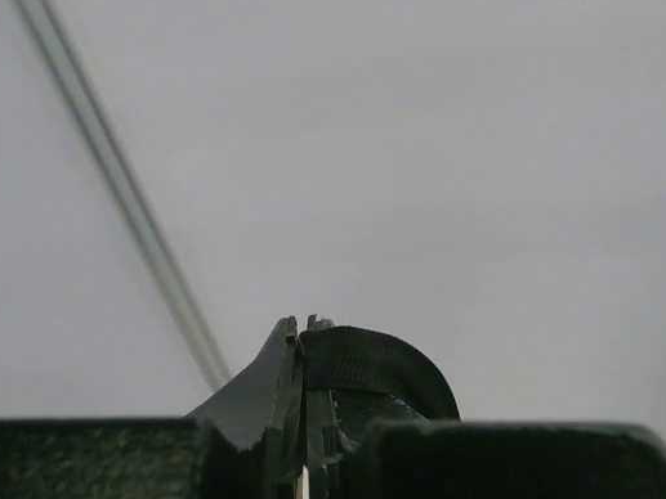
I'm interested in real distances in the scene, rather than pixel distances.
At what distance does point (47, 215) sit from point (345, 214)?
1.063 feet

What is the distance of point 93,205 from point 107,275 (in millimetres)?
87

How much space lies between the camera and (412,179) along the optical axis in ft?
1.611

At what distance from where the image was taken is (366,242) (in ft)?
1.805

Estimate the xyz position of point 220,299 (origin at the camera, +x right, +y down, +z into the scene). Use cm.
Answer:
(-14.9, 6.6, 66.5)

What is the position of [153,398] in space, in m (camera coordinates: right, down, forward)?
(-0.232, 0.193, 0.638)

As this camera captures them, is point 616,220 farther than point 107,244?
No

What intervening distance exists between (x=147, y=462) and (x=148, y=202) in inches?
23.37

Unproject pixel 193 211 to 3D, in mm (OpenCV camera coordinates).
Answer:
(-161, -44, 582)

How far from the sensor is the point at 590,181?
1.473 feet

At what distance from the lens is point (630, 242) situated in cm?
47.3

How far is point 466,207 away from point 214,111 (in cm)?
26.1

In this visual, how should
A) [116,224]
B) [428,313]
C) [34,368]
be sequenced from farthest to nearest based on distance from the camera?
[34,368] > [428,313] > [116,224]

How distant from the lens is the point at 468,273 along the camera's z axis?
540 mm

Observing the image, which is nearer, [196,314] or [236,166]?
[236,166]

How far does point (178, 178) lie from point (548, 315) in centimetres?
43.0

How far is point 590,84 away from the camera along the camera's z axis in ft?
1.326

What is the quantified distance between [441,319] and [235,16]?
1.258 ft

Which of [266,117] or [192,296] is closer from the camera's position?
[266,117]

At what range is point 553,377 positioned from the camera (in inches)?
23.70

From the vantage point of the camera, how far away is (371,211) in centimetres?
52.4

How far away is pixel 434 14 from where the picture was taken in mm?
399

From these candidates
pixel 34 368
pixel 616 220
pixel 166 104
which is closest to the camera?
pixel 616 220
